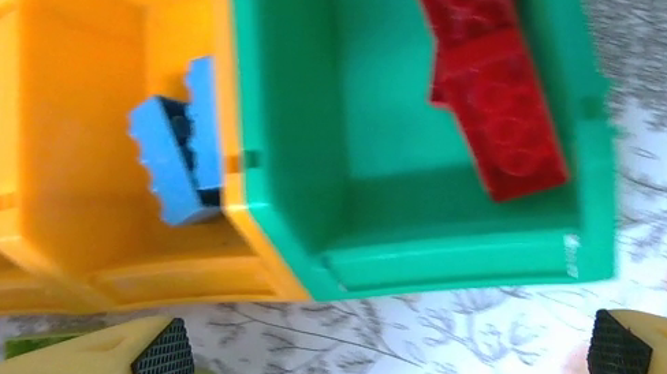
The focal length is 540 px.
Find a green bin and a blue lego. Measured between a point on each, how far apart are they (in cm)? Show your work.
Green bin: pixel (284, 81), depth ≈ 20.6 cm
Blue lego: pixel (177, 156), depth ≈ 25.4 cm
Offset in the image plane ≈ 6.8 cm
Depth offset = 25.4 − 20.6 = 4.8 cm
Distance = √(offset in the image plane² + depth offset²) = √(6.8² + 4.8²) = 8.3 cm
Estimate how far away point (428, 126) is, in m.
0.246
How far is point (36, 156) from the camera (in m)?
0.235
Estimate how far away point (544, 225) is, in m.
0.188
